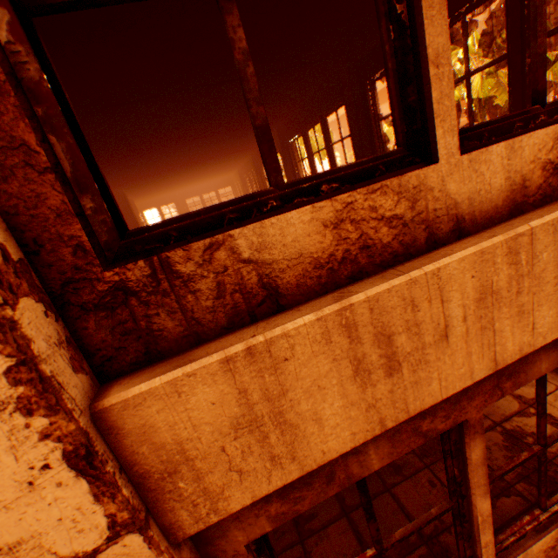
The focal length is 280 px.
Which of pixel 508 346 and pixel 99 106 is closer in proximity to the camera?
pixel 508 346

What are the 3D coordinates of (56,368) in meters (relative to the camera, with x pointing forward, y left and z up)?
(0.80, 0.64, -0.26)

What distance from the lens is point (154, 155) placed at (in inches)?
358

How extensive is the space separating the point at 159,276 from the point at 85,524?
0.81m

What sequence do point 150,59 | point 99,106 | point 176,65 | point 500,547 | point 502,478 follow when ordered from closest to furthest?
1. point 500,547
2. point 502,478
3. point 150,59
4. point 176,65
5. point 99,106

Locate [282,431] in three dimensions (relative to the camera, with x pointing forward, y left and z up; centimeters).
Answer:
(111, -2, -60)

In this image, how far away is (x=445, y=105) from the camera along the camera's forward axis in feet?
3.76

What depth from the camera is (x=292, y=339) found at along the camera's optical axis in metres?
1.03

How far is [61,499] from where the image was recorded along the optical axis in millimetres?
845

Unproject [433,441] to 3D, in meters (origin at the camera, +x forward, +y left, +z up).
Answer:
(3.59, -1.99, -2.09)

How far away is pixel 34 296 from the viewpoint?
2.71ft

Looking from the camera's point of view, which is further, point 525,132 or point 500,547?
point 500,547

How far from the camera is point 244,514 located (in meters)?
1.31

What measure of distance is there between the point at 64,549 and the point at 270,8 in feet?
16.7

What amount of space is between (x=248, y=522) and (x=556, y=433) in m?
2.37

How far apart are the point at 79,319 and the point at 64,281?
14cm

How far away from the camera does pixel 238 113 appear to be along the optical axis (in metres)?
7.42

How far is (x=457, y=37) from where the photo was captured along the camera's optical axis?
56.9 feet

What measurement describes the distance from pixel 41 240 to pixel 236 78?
5757 mm

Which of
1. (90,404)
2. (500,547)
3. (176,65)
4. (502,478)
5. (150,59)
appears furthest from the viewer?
(176,65)

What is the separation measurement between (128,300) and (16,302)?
29 cm

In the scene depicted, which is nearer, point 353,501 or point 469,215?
point 469,215

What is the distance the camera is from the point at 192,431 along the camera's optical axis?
3.26 ft
